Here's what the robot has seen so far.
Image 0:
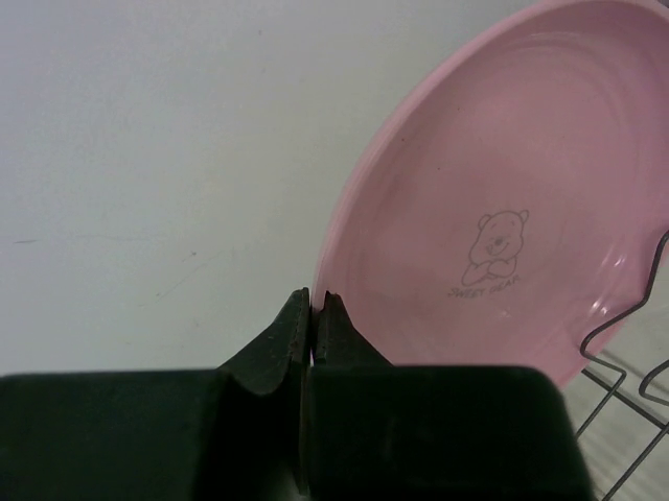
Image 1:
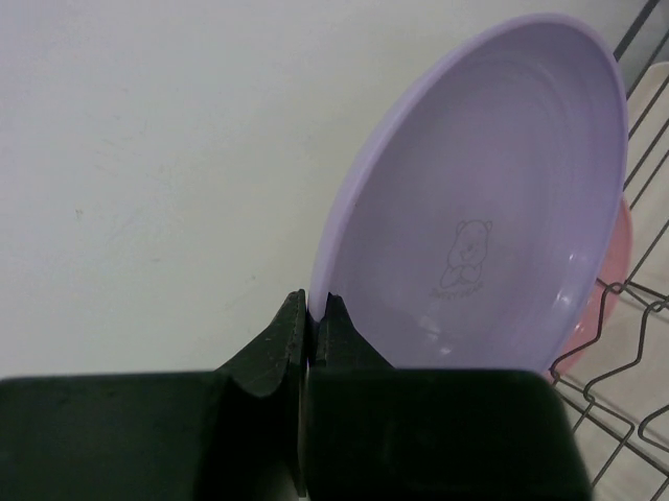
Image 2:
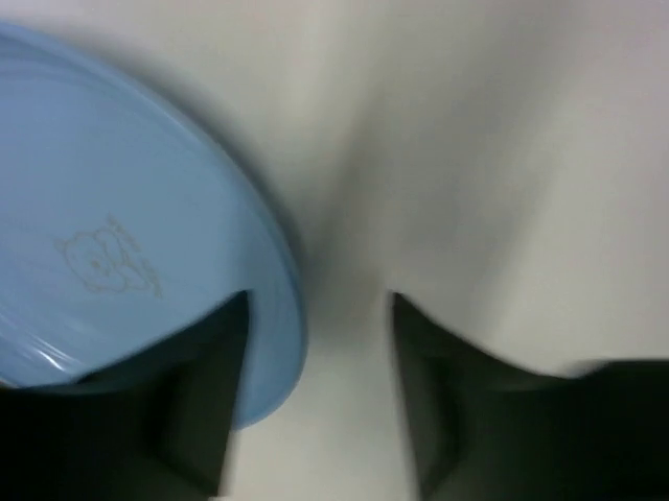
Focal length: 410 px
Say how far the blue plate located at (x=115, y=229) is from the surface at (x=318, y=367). About 113 millimetres.
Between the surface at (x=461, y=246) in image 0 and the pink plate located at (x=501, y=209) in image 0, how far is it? Straight line: 22 millimetres.
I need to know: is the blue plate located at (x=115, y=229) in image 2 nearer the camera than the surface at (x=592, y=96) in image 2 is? no
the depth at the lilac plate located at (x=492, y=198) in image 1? Roughly 184 millimetres.
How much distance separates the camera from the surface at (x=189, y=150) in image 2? The camera is 145 millimetres from the surface at (x=189, y=150) in image 2.
